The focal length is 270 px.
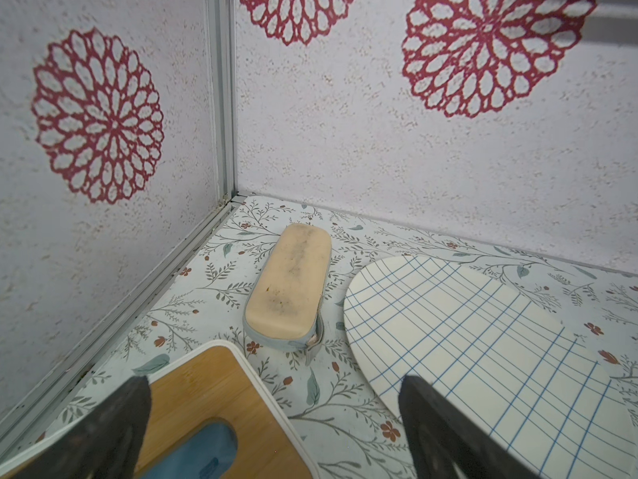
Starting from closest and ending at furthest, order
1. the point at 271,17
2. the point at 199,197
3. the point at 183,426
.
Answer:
the point at 183,426, the point at 271,17, the point at 199,197

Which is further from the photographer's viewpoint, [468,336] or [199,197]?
[199,197]

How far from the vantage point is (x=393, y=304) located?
1.139 ft

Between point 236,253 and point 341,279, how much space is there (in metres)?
0.15

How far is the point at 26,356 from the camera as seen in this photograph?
22.1 cm

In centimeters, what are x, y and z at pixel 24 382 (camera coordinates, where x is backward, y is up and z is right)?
(-22.3, -13.6, -29.5)

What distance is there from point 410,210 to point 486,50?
0.784 feet

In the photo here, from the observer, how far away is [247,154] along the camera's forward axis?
1.756ft

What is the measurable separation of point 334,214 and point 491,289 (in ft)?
0.82

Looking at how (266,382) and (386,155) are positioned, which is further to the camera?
(386,155)

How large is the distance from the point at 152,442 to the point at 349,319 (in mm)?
211

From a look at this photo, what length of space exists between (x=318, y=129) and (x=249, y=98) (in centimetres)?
13.9

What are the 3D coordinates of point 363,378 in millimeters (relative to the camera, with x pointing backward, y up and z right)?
(-269, -126, 40)

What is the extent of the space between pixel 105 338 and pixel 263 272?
187mm

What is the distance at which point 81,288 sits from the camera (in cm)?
27.0

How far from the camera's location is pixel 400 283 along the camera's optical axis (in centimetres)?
38.1

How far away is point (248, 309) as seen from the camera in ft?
0.86

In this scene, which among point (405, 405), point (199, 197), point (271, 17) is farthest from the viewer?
point (199, 197)

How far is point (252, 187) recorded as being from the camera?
0.57 m

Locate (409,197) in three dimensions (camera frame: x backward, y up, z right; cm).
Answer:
(-53.1, 7.3, 16.2)

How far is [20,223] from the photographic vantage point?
0.20m

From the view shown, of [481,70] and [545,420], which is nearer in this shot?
[545,420]

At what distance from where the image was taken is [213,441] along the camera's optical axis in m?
0.15
